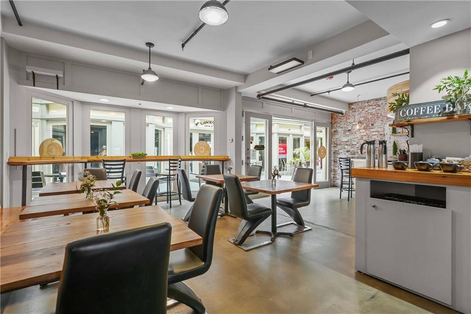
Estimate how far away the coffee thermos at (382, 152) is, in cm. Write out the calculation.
Opposite edges: (382, 140), (382, 168)
Actual span across the line of sight ≈ 30.7 cm
Span in the image = 168 - 140 = 28 px
Focal length ≈ 220 px
Distance from the camera = focal length · actual span / span in the image = 220 · 30.7 / 28 = 241.2 cm
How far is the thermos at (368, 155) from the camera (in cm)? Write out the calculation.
Opposite edges: (367, 140), (368, 167)
Actual span across the line of sight ≈ 29.7 cm
Span in the image = √((368 - 367)² + (167 - 140)²) = 27 px
Distance from the camera = focal length · actual span / span in the image = 220 · 29.7 / 27 = 242.0 cm
